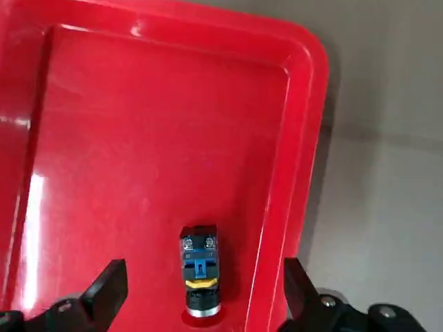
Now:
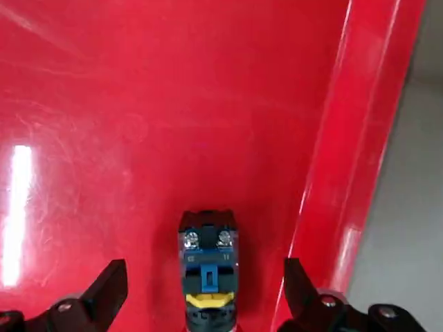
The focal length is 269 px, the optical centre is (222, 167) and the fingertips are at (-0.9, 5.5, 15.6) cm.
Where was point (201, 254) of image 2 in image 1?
[195, 253]
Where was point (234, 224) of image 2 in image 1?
[216, 233]
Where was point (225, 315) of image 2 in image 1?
[213, 295]
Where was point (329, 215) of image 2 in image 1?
[281, 219]
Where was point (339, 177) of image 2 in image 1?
[286, 185]
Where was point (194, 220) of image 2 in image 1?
[189, 231]
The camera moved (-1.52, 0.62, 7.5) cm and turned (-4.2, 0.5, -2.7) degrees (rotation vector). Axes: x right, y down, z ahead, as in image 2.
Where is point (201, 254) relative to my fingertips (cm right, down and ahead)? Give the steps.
In image 1: (195, 253)
Lens distortion: small
Corrected for the turn = (195, 253) rotated by (4.2, -0.5, 2.7) degrees = (190, 230)
Shift in y = 230 − 254 = -24 px
Pixels from centre = 230 − 167 = 63 px
Depth = (focal length × move down − pixels from centre × move ahead) / shift = (269 × 0.62 − 63 × 7.5) / (-24) = (166.78 − 472.5) / (-24) = -305.72 / (-24) = 12.7 cm
Right of the camera = (x − centre x) × depth / focal length = (201 − 222) × 12.7 / 269 = -1.0 cm
Down from the camera = (y − centre y) × depth / focal length = (254 − 167) × 12.7 / 269 = 4.1 cm
From the fingertips = (right, down, depth) − fingertips = (-1.0, 4.1, 12.7) − (-0.9, 5.5, 15.6) = (-0.1, -1.4, -2.9) cm
Would the fingertips close on that exact spot? maybe
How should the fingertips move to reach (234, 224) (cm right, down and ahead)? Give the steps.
In image 1: (216, 233)
Lens distortion: small
Corrected for the turn = (216, 233) rotated by (4.2, -0.5, 2.7) degrees = (211, 212)
Shift in x = 211 − 234 = -23 px
Pixels from centre = 211 − 222 = -11 px
Depth = (focal length × move right − pixels from centre × move ahead) / shift = (269 × (-1.52) − (-11) × 7.5) / (-23) = (-408.88 − (-82.5)) / (-23) = -326.38 / (-23) = 14.2 cm
Right of the camera = (x − centre x) × depth / focal length = (234 − 222) × 14.2 / 269 = 0.6 cm
Down from the camera = (y − centre y) × depth / focal length = (224 − 167) × 14.2 / 269 = 3.0 cm
From the fingertips = (right, down, depth) − fingertips = (0.6, 3.0, 14.2) − (-0.9, 5.5, 15.6) = (1.5, -2.5, -1.4) cm
Would the fingertips close on that exact spot? no
